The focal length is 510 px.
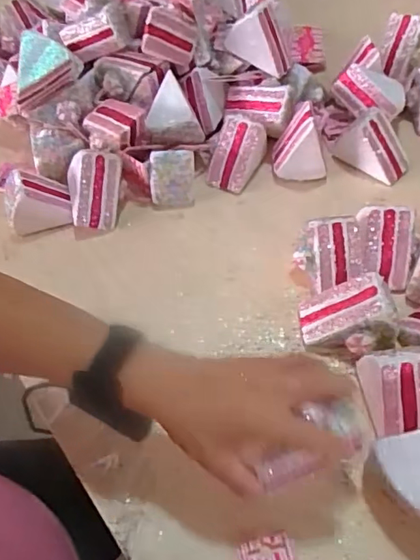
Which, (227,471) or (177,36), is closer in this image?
(227,471)

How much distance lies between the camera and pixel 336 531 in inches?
16.96

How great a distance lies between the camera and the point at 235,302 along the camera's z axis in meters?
0.566

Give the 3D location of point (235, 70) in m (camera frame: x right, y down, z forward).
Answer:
(0.036, -0.295, 0.708)

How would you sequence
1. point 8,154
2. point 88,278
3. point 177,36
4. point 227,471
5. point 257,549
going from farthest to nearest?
point 8,154, point 177,36, point 88,278, point 257,549, point 227,471

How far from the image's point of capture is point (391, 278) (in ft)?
1.904

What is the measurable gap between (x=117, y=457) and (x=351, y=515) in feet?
0.681

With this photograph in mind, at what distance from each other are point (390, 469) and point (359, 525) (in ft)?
0.214

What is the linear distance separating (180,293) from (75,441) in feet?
0.633

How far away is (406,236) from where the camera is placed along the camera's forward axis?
0.557 m

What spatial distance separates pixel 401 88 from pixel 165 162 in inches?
14.15

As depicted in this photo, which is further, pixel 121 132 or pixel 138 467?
pixel 121 132

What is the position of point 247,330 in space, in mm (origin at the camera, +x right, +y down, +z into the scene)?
(40, 53, 546)

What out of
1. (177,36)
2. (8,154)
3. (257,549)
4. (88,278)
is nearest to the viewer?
(257,549)

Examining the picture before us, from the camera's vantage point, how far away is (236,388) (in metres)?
0.380

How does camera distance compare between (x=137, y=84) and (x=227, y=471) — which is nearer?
(x=227, y=471)

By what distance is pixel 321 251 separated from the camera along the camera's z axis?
54.7 cm

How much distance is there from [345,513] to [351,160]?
0.437 m

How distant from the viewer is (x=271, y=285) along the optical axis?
575 mm

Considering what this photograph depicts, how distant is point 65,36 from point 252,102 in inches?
11.84

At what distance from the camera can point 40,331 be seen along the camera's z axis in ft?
1.256

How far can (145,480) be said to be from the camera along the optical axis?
0.450 m

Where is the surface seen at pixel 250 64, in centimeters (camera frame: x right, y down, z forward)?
(5.5, -29.7, 69.6)
